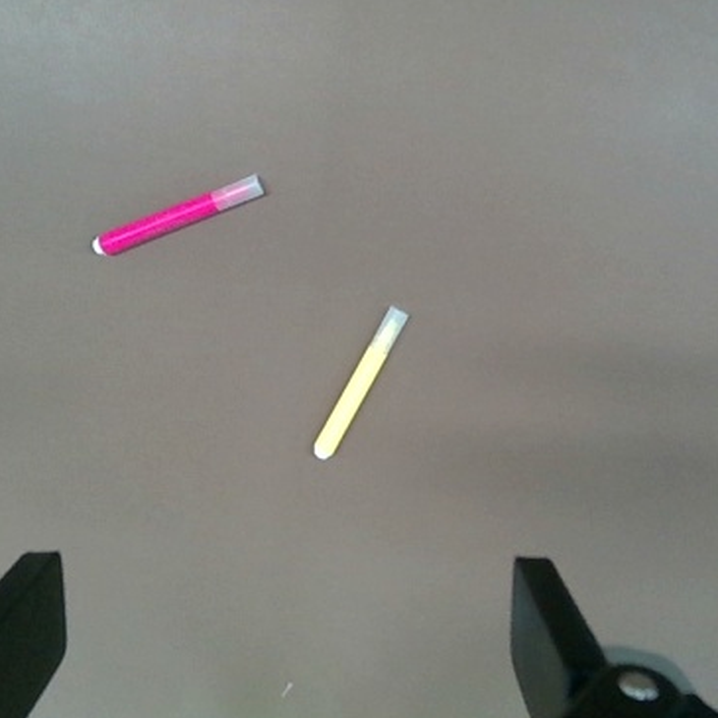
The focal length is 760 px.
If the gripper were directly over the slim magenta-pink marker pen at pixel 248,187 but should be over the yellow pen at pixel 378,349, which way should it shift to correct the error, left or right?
Right

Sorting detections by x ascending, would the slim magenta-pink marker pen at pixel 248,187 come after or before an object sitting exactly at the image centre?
Before

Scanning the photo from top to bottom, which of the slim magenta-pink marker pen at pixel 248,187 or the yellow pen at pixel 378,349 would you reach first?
The slim magenta-pink marker pen

